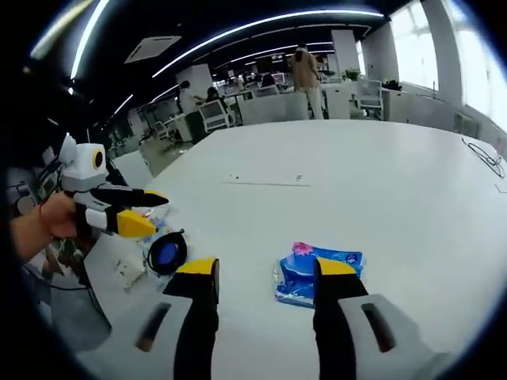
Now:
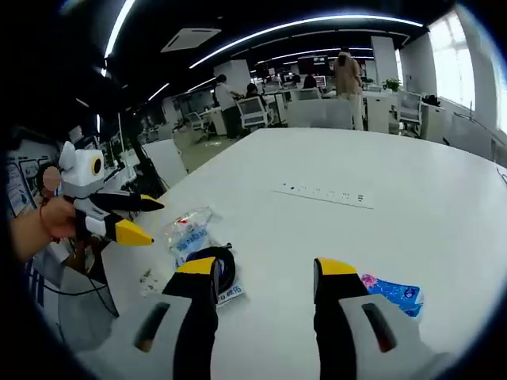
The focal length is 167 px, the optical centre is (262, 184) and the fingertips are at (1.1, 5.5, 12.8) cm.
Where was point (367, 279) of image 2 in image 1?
[301, 247]
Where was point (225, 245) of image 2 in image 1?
[178, 231]
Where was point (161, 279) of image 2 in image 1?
[130, 265]
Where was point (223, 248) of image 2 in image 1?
[176, 233]
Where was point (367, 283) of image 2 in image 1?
[302, 250]
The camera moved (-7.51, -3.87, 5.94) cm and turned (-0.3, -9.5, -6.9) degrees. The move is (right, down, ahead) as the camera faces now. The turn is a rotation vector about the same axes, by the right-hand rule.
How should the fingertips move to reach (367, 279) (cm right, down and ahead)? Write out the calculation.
In image 1: (301, 247)
Lens distortion: too large to triangulate
Estimated depth ≈ 20.4 cm
Right of the camera ≈ 17.6 cm
Down from the camera ≈ 15.8 cm
From the fingertips = (right, down, depth) − fingertips = (17.6, 15.8, 20.4) − (1.1, 5.5, 12.8) = (16.5, 10.3, 7.6) cm
Between the fingers? no
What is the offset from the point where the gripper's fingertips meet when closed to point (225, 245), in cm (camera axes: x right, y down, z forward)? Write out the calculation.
In image 1: (178, 231)
Lens distortion: noticeable, but triangulation still works here
Corrected for the turn = (178, 231) rotated by (0.3, 9.5, 6.9) degrees = (206, 219)
Shift in y = 219 − 245 = -26 px
Pixels from centre = 219 − 184 = 35 px
Depth = (focal length × move down − pixels from centre × move ahead) ÷ shift = (167 × (-3.87) − 35 × 5.94) ÷ (-26) = (-646.29 − 207.9) ÷ (-26) = -854.19 ÷ (-26) = 32.9 cm
Right of the camera ≈ -7.8 cm
Down from the camera ≈ 12.9 cm
From the fingertips = (right, down, depth) − fingertips = (-7.8, 12.9, 32.9) − (1.1, 5.5, 12.8) = (-8.9, 7.4, 20.1) cm
Between the fingers? no
